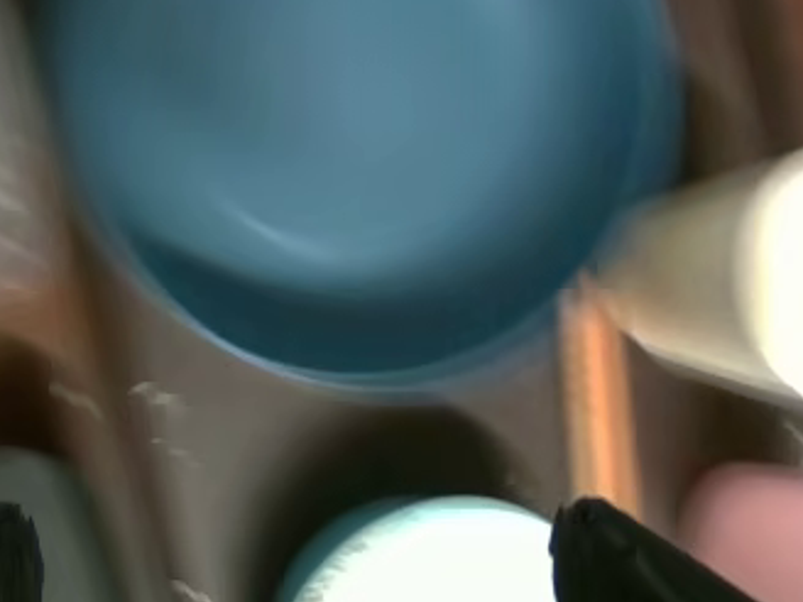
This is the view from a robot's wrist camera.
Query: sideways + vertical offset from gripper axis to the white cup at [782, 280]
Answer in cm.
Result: 14.6 right / 3.6 down
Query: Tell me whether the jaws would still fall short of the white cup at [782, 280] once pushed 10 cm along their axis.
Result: yes
